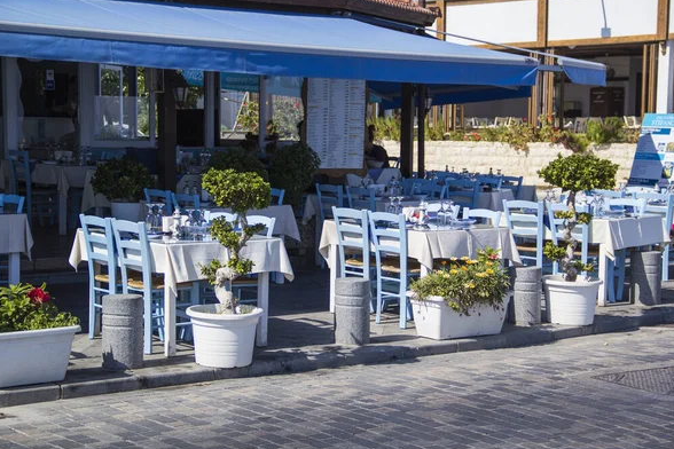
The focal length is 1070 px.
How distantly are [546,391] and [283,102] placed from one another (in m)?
10.4

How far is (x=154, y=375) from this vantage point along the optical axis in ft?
26.8

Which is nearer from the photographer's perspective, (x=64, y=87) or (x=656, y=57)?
(x=64, y=87)

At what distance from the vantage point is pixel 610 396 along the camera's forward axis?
7.98 metres

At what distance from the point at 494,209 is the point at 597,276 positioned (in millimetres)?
3991

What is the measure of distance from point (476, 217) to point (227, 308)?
4.76 meters

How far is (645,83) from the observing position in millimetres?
29956

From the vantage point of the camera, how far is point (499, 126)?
3109 centimetres

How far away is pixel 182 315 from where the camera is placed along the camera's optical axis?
9.29 m

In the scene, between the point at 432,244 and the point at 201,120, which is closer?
the point at 432,244

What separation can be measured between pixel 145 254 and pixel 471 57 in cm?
553

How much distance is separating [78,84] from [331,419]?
10.6 meters

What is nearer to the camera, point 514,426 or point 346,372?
point 514,426

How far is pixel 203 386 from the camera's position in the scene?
323 inches

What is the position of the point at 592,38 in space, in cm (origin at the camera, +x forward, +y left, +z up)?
(3066, -727, 531)

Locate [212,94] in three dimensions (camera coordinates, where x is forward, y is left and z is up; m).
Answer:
(17.14, 1.98, 2.08)

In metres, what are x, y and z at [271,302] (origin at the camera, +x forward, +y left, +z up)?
(11.82, 0.72, -0.86)

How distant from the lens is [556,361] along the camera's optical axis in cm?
933

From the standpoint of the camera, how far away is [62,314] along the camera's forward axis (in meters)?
7.84

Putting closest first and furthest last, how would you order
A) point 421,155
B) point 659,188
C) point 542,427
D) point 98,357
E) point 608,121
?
point 542,427, point 98,357, point 659,188, point 421,155, point 608,121

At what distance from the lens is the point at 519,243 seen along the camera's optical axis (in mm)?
12856

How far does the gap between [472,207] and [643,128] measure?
22.4 ft

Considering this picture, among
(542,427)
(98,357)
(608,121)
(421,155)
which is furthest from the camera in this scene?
(608,121)
